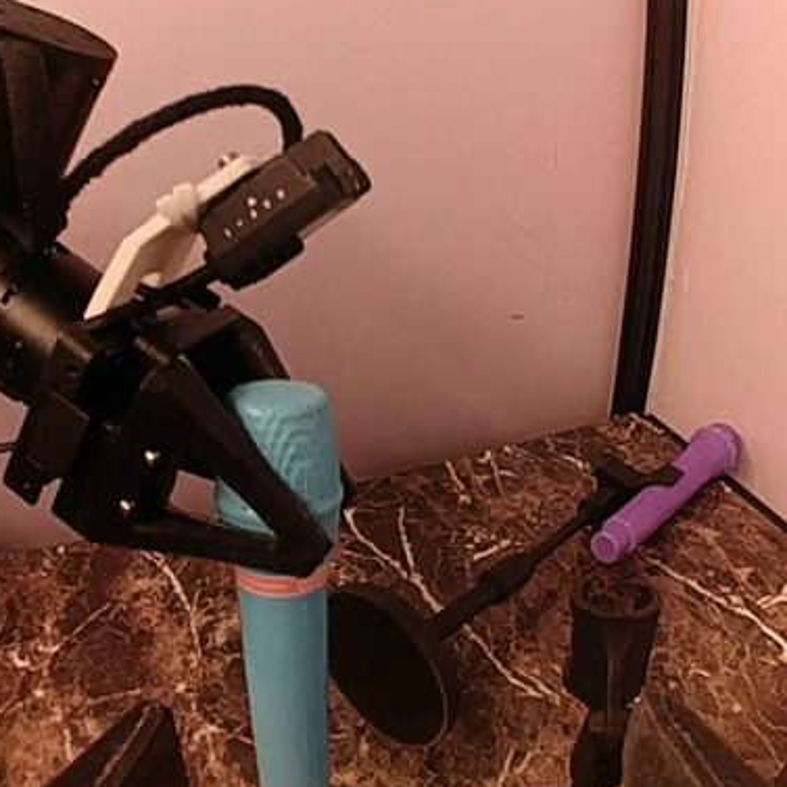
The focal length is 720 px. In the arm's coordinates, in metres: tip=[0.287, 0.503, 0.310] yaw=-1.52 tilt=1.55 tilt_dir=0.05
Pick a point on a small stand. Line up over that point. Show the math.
Small stand: at (612, 606)
Going straight down, the gripper lands: below the image
Offset right in the image ≈ 0.082 m
Offset up in the image ≈ 0.134 m
Image right, in the arm's axes = (cos(yaw), sin(yaw)) = (cos(-1.52), sin(-1.52)) = (0.051, -0.999)
Image up, in the arm's axes = (-sin(yaw), cos(yaw)) = (0.999, 0.051)
Move = offset right × image right + offset up × image up = 0.082 × (0.051, -0.999) + 0.134 × (0.999, 0.051) = (0.138, -0.075) m
Target = tip + move = (0.287, 0.503) + (0.138, -0.075) = (0.425, 0.428) m
Distance to move = √(0.138² + (-0.075)²) = 0.157 m
Lined up before the move (within 0.02 m)? 0.157 ≥ 0.02, so no
